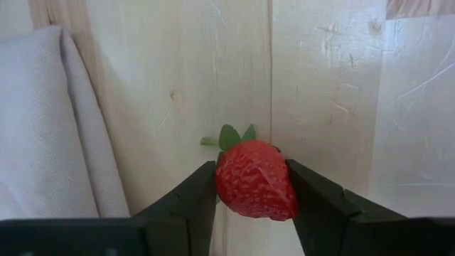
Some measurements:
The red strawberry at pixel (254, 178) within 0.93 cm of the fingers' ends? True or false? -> False.
